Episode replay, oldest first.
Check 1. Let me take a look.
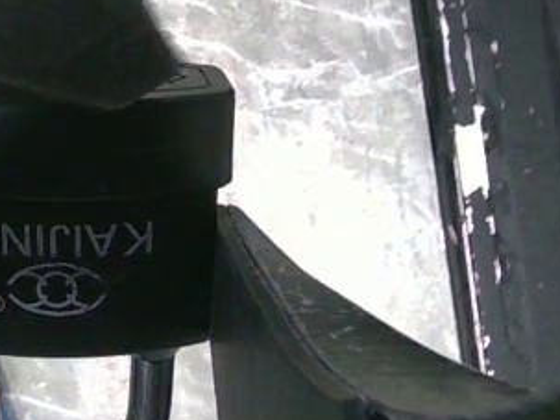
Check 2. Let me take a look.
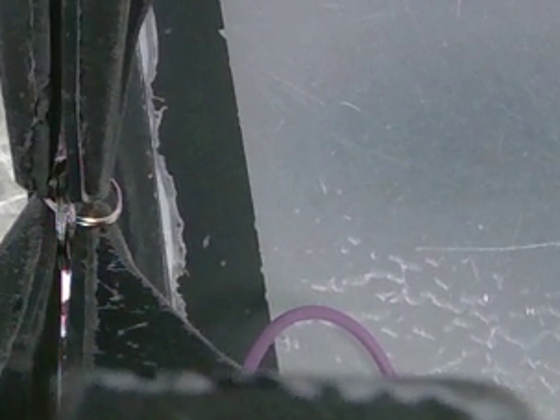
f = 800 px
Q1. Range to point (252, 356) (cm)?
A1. 44.7 centimeters

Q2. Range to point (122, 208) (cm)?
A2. 42.7 centimeters

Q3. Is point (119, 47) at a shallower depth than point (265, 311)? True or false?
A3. True

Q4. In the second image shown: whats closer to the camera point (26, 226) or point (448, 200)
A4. Point (26, 226)

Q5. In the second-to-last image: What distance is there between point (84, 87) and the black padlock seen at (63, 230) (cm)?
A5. 2.8 centimeters

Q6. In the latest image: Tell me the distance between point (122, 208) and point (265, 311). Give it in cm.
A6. 9.8 centimeters

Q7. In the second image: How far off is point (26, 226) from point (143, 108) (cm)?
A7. 32.6 centimeters

